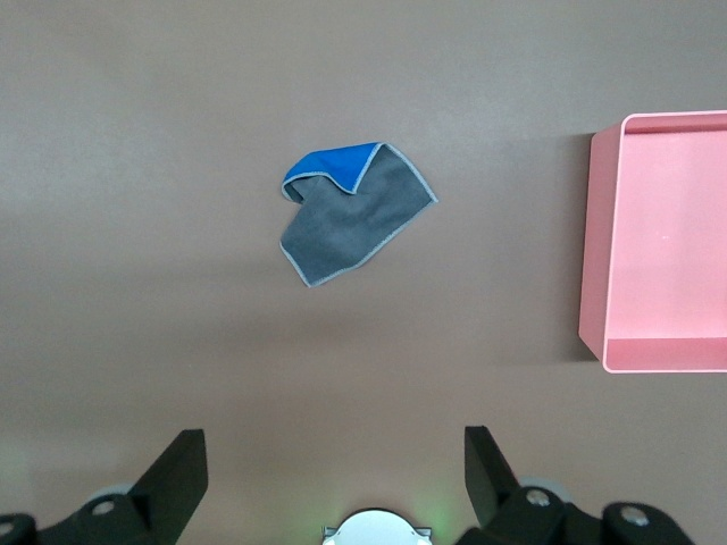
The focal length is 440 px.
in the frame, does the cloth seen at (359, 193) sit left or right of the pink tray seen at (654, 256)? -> left
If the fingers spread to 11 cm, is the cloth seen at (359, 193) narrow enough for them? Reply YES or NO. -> NO
